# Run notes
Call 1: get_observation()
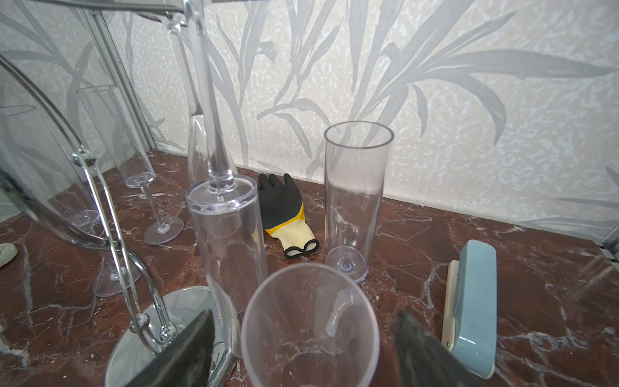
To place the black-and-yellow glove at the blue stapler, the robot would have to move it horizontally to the right in the image.
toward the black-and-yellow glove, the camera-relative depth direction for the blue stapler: farther
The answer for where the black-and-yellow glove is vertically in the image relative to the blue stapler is up.
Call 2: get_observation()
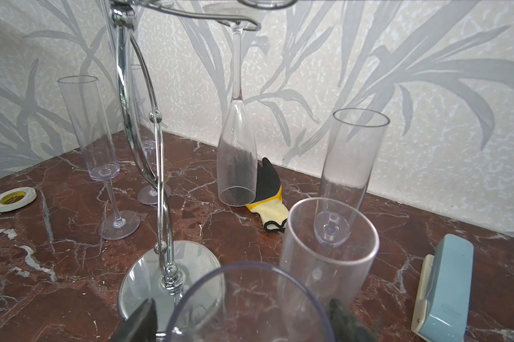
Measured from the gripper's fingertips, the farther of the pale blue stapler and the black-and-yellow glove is the black-and-yellow glove.
